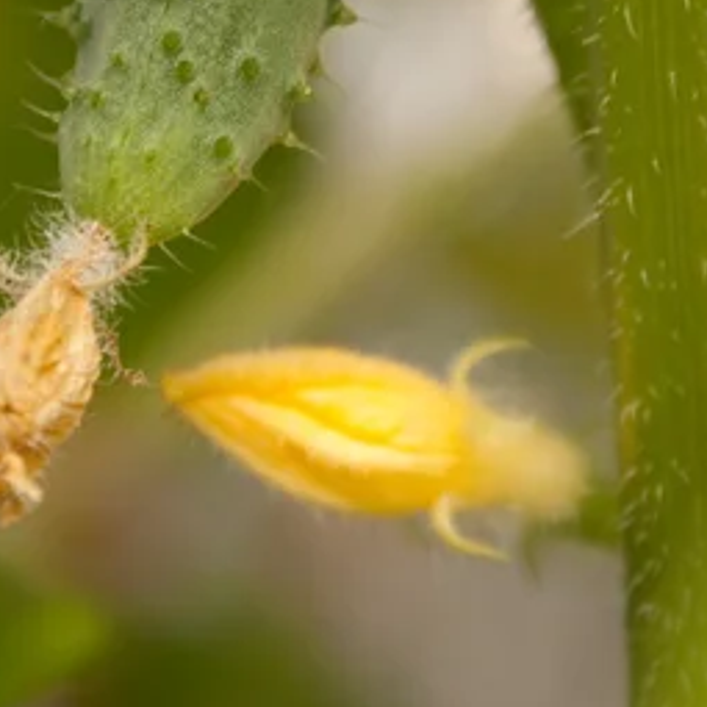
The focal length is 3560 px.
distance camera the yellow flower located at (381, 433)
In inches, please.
11.8
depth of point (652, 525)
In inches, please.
11.5
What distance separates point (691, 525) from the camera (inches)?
11.5
